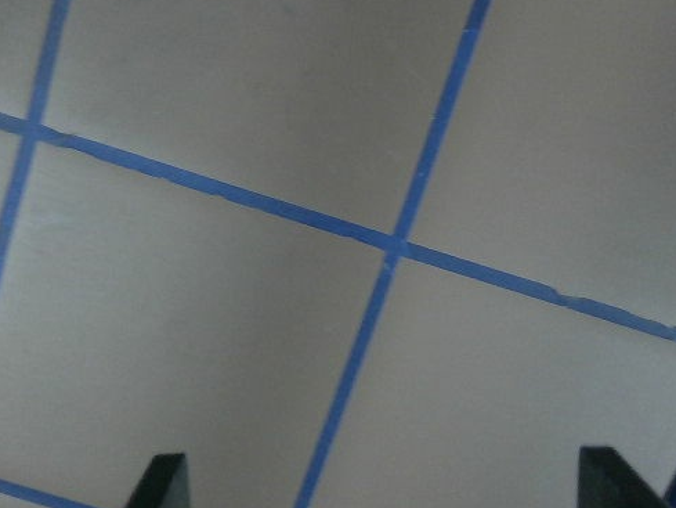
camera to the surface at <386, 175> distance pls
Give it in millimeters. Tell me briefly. Measured from the camera, the surface at <386, 175> is 398 mm away.
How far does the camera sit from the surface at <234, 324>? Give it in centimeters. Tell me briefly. Measured from the camera, the surface at <234, 324> is 41.7 cm away.
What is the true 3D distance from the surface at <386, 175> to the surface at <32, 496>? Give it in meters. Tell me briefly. Between the surface at <386, 175> and the surface at <32, 496>, the distance is 0.324 m.
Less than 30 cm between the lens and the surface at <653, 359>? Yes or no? no
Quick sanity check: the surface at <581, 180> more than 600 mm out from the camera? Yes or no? no
